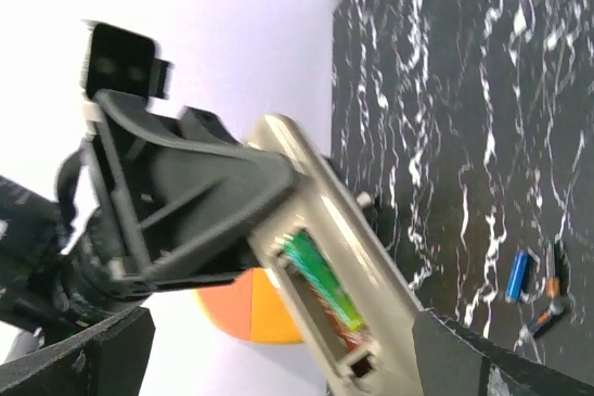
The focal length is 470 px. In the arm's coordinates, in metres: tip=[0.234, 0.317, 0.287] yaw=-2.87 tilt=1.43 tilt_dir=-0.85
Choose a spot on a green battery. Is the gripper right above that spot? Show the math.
Green battery: pixel (323, 281)
Going straight down, the gripper lands at: (383, 322)
Gap right in the picture ≈ -0.017 m
Gap up in the picture ≈ 0.016 m
Picture right, in the arm's axes = (cos(yaw), sin(yaw)) = (cos(-2.87), sin(-2.87)) = (-0.963, -0.268)
Picture up, in the arm's axes = (-sin(yaw), cos(yaw)) = (0.268, -0.963)
Move = gap right × picture right + gap up × picture up = -0.017 × (-0.963, -0.268) + 0.016 × (0.268, -0.963) = (0.021, -0.011) m
New position = tip + move = (0.234, 0.317) + (0.021, -0.011) = (0.255, 0.306) m
Length of the move = √(0.021² + (-0.011)²) = 0.024 m
Lined up (within 0.02 m)? 0.024 ≥ 0.02, so no
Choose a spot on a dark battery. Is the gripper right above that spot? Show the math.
Dark battery: pixel (545, 321)
Going straight down, the gripper lands at: (383, 322)
Gap right in the picture ≈ -0.144 m, after correcting for the viewing angle (in raw pixels, the point is right of the landing spot)
Gap up in the picture ≈ 0.020 m
Picture right, in the arm's axes = (cos(yaw), sin(yaw)) = (cos(-2.87), sin(-2.87)) = (-0.963, -0.268)
Picture up, in the arm's axes = (-sin(yaw), cos(yaw)) = (0.268, -0.963)
Move = gap right × picture right + gap up × picture up = -0.144 × (-0.963, -0.268) + 0.020 × (0.268, -0.963) = (0.144, 0.019) m
New position = tip + move = (0.234, 0.317) + (0.144, 0.019) = (0.378, 0.336) m
Length of the move = √(0.144² + 0.019²) = 0.145 m
Lined up (within 0.02 m)? 0.145 ≥ 0.02, so no
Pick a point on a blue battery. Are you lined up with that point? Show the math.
Blue battery: pixel (518, 276)
Going straight down, the gripper lands at: (383, 322)
Gap right in the picture ≈ -0.166 m, after correcting for the viewing angle (in raw pixels, the point is right of the landing spot)
Gap up in the picture ≈ 0.062 m
Picture right, in the arm's axes = (cos(yaw), sin(yaw)) = (cos(-2.87), sin(-2.87)) = (-0.963, -0.268)
Picture up, in the arm's axes = (-sin(yaw), cos(yaw)) = (0.268, -0.963)
Move = gap right × picture right + gap up × picture up = -0.166 × (-0.963, -0.268) + 0.062 × (0.268, -0.963) = (0.176, -0.015) m
New position = tip + move = (0.234, 0.317) + (0.176, -0.015) = (0.410, 0.302) m
Length of the move = √(0.176² + (-0.015)²) = 0.177 m
Lined up (within 0.02 m)? 0.177 ≥ 0.02, so no
